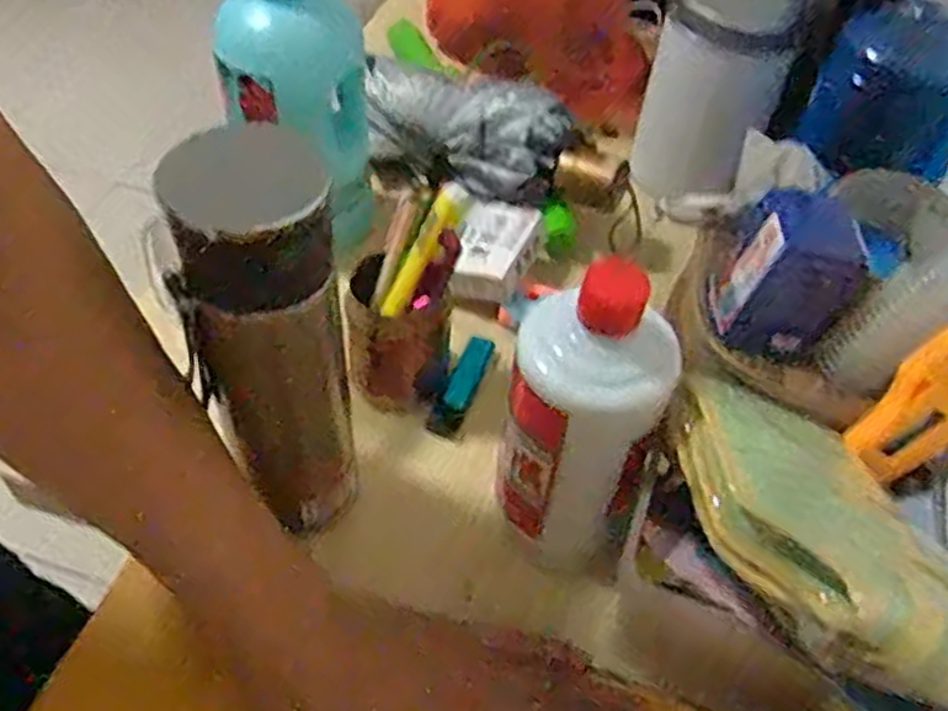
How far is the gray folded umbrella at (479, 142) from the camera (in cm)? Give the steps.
Edge pixels: (368, 127), (628, 164)
Physical size ~ 20.1 cm
Apparent size = sqrt((628 - 368)**2 + (164 - 127)**2) = 263 px
Focal length ~ 830 px
Depth = focal length * physical size / apparent size = 830 * 20.1 / 263 = 63.4 cm
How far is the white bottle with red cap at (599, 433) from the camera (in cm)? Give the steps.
Edge pixels: (612, 255), (567, 572)
Physical size ~ 16.3 cm
Apparent size = sqrt((612 - 567)**2 + (572 - 255)**2) = 320 px
Depth = focal length * physical size / apparent size = 830 * 16.3 / 320 = 42.3 cm
